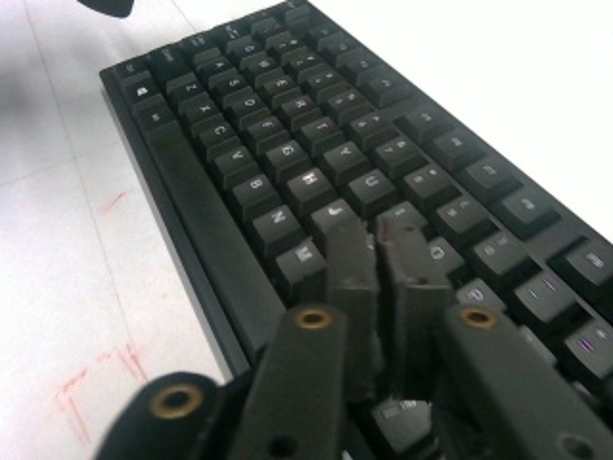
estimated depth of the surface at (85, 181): 7.9 inches
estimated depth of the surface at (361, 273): 3.0 inches
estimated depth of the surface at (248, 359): 4.8 inches
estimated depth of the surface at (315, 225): 5.8 inches
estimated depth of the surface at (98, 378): 5.6 inches
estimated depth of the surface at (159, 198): 6.7 inches
